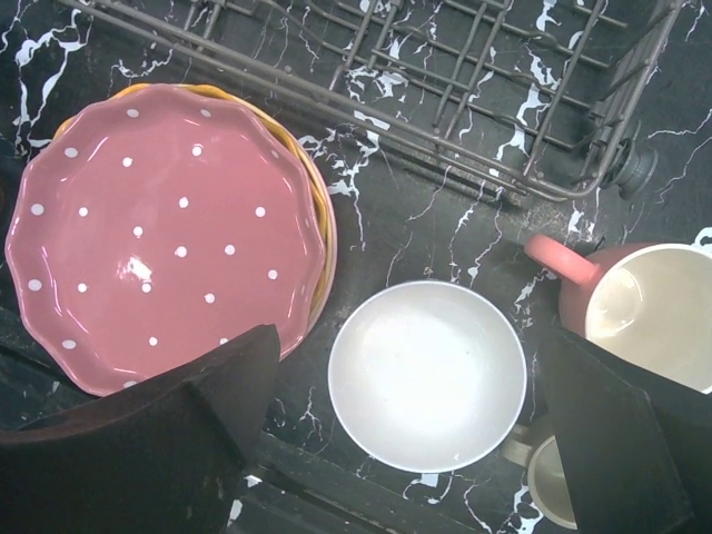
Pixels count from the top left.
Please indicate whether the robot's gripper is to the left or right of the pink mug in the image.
left

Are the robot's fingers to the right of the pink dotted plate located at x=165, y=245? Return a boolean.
true

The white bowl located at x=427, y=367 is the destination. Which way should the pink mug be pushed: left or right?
left

